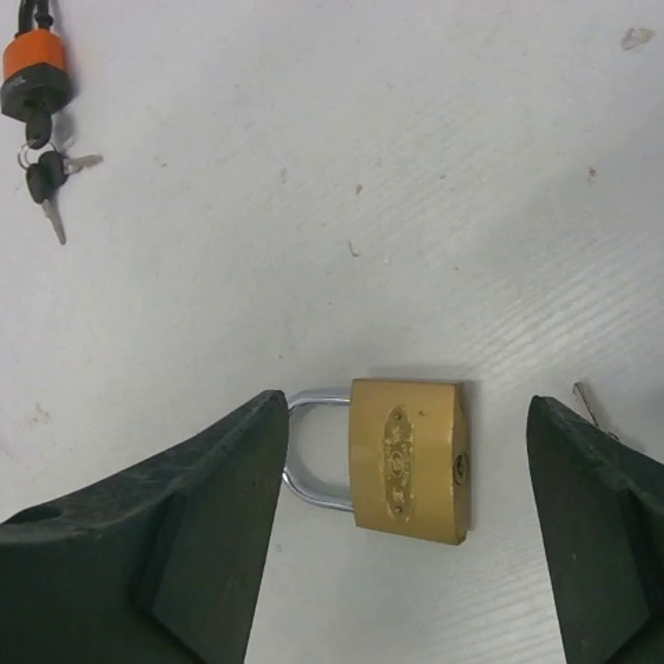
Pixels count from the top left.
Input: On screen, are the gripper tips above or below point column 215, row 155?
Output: below
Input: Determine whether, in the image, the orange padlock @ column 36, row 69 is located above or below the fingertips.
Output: above
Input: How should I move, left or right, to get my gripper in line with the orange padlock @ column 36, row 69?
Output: left
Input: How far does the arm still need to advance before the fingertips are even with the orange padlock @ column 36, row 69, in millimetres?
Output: 268 millimetres
